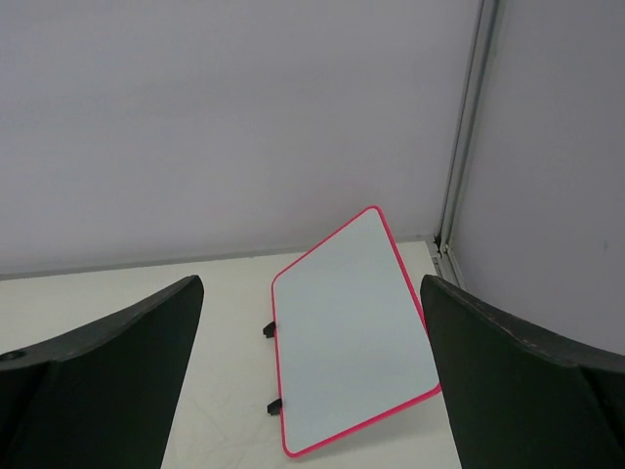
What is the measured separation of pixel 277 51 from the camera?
0.60 m

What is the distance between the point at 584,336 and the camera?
44.2 centimetres

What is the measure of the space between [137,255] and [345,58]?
2.119ft

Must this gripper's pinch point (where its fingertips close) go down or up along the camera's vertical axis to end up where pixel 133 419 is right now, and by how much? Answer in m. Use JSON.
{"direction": "down", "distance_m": 0.027}

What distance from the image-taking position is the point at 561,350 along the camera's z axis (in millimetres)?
77

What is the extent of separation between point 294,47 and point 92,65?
12.84 inches

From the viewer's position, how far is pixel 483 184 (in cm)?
66.9

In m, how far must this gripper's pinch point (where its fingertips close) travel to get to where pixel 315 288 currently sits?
0.53

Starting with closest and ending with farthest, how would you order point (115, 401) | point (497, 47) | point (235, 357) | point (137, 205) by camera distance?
point (115, 401), point (497, 47), point (235, 357), point (137, 205)

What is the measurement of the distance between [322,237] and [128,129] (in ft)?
1.48

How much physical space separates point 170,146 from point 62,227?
1.144 feet

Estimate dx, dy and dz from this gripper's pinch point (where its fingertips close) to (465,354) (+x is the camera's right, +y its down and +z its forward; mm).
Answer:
(44, 15, -43)

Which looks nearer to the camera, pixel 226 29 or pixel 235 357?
pixel 226 29

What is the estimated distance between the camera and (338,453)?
0.57 metres

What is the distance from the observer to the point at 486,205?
0.67 m

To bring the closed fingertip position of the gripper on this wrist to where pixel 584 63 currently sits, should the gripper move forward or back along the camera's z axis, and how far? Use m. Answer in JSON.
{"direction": "forward", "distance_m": 0.255}

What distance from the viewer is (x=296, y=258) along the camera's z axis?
86.6 cm

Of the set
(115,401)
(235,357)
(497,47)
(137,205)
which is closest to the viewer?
(115,401)

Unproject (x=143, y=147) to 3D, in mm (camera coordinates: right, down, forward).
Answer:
(-319, -173, 708)

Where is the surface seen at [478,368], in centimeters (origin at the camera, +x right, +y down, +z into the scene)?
(4.3, 3.4, 9.9)

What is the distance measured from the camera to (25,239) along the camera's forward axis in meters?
0.86

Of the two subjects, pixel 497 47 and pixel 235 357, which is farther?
pixel 235 357

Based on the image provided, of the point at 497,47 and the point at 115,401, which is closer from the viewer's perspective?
the point at 115,401

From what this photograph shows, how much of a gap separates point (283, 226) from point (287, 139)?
0.708ft

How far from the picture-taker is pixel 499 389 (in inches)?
3.43

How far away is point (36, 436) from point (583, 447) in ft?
0.30

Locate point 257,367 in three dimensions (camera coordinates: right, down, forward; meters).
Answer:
(-0.101, 0.231, 0.685)
